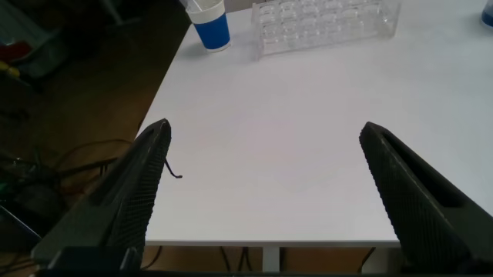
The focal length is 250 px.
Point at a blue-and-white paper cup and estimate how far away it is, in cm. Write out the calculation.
Location: (209, 21)
Opposite edges: (197, 31), (226, 20)
Span in the image = √((226 − 197)² + (31 − 20)²) = 31 px
Physical span ≈ 6.2 cm
Depth = focal length × physical span ÷ span in the image = 250 × 6.2 ÷ 31 = 50.0 cm
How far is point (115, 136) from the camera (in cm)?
172.4
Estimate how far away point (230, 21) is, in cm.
61.3
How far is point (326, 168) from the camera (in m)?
0.29
